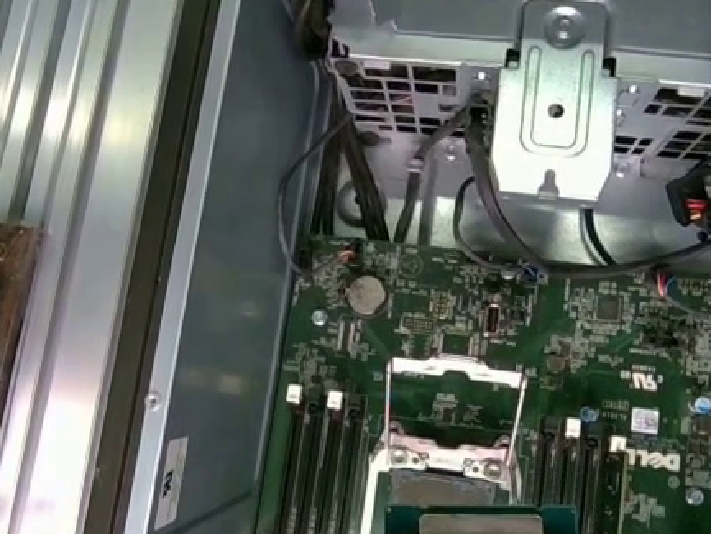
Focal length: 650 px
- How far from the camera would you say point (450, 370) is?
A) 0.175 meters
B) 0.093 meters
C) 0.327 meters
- C) 0.327 meters
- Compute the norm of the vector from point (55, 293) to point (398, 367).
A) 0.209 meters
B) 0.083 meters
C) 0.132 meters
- A) 0.209 meters
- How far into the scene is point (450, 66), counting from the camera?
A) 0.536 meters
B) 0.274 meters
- B) 0.274 meters
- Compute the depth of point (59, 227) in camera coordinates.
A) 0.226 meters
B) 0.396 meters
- B) 0.396 meters
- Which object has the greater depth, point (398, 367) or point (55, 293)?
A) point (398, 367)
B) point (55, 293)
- B) point (55, 293)
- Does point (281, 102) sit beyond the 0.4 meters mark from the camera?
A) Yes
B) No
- B) No
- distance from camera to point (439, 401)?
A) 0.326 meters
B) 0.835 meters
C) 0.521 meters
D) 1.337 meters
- A) 0.326 meters
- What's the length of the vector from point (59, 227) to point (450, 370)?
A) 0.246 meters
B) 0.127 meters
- A) 0.246 meters
